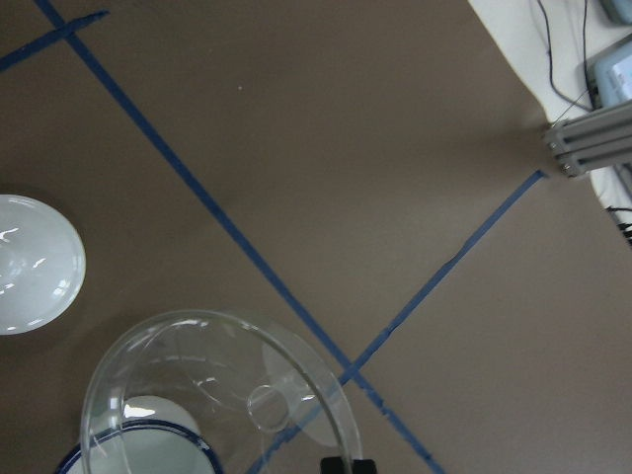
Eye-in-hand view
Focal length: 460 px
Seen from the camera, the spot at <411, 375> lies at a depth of 47.3 centimeters.
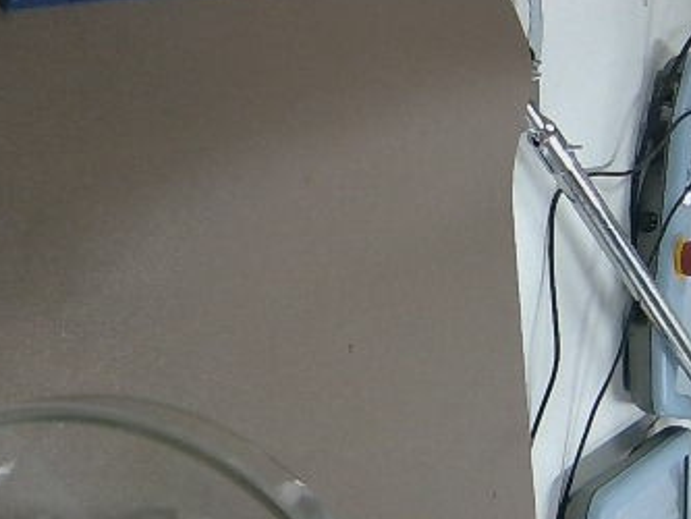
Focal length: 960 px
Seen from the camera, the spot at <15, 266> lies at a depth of 20.6 centimeters.
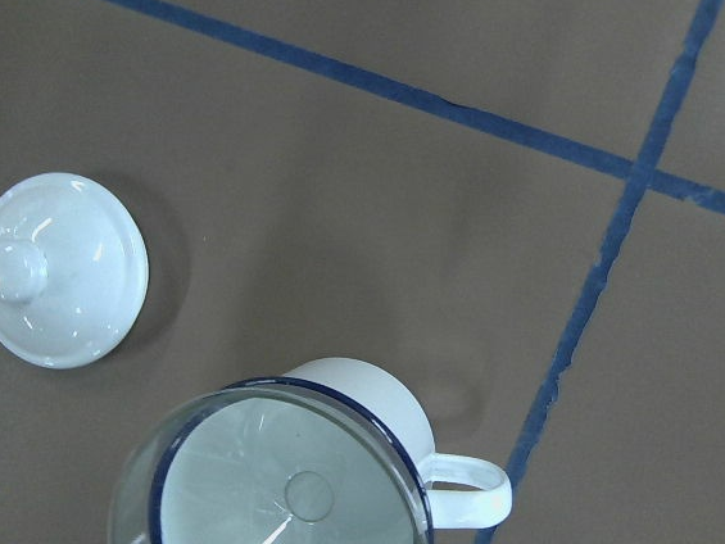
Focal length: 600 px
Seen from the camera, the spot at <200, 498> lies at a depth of 23.7 centimeters.
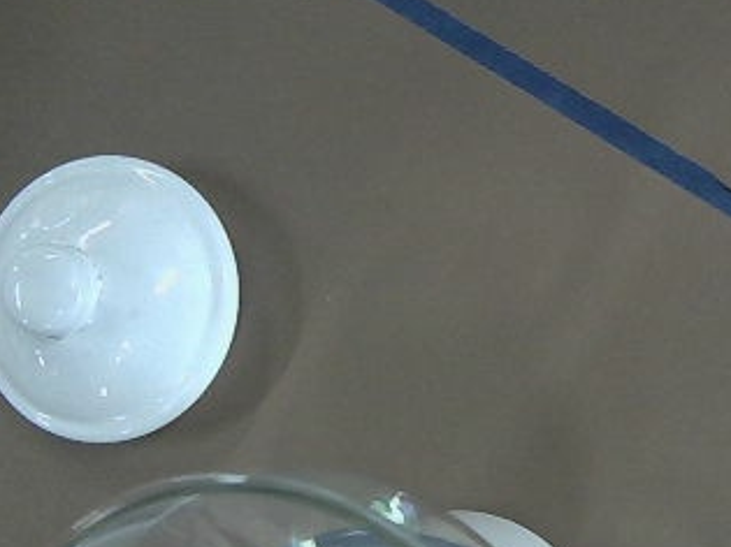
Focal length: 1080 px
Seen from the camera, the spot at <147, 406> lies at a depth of 40.2 centimeters.
